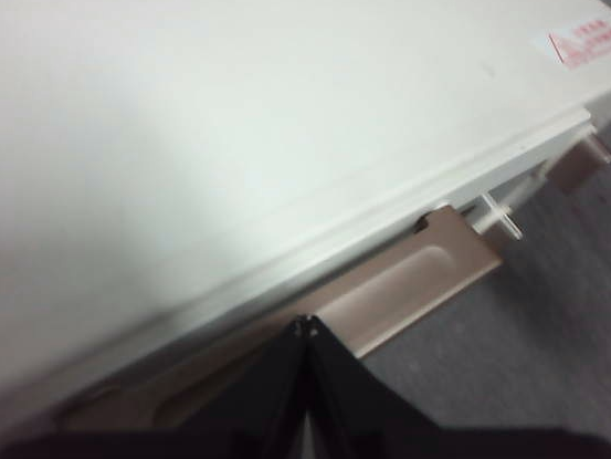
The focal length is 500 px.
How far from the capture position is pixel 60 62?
159 millimetres

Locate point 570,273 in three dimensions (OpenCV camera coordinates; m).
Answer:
(0.217, 0.036, 0.412)

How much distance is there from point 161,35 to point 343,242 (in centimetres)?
9.6

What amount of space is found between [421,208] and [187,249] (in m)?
0.07

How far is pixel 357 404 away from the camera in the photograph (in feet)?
0.28

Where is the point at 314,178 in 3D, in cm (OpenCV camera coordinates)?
(0.3, -1.6, 15.4)

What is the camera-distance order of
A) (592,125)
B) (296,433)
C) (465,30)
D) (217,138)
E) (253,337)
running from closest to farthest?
1. (296,433)
2. (253,337)
3. (217,138)
4. (465,30)
5. (592,125)

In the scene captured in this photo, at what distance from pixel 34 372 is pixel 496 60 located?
18.9 centimetres

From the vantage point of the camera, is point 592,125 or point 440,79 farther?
point 592,125

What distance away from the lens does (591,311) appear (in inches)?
15.65

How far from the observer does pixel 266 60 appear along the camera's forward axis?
0.18 metres

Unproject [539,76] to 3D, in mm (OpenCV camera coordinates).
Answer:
(92, -60, 199)

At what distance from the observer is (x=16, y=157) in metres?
0.14

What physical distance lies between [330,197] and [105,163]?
0.07 meters

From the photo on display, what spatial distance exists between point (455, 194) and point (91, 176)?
0.373ft

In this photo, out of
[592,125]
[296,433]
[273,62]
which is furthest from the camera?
[592,125]

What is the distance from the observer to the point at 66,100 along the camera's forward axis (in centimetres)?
15.2

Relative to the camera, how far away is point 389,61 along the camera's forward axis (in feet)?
0.62

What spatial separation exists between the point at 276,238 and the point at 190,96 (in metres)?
0.06

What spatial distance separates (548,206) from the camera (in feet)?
1.46

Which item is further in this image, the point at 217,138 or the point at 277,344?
the point at 217,138

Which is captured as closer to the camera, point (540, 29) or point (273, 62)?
point (273, 62)

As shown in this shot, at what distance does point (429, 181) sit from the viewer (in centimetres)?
16.2
